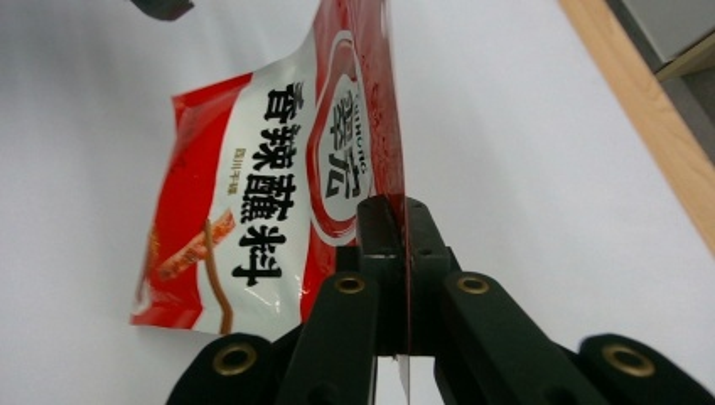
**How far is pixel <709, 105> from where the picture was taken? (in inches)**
48.1 in

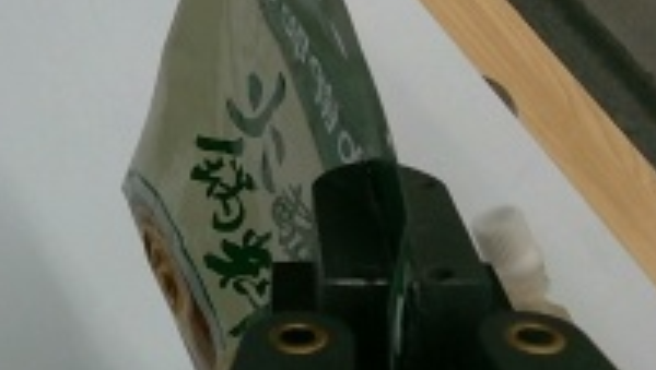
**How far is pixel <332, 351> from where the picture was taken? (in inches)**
2.7 in

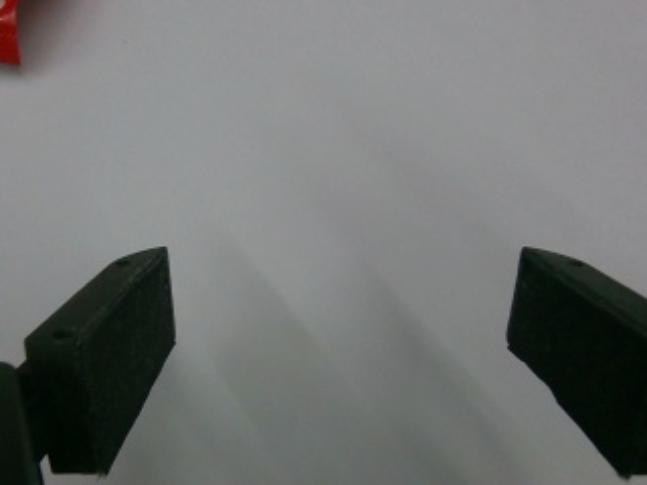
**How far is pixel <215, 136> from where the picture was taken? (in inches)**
5.9 in

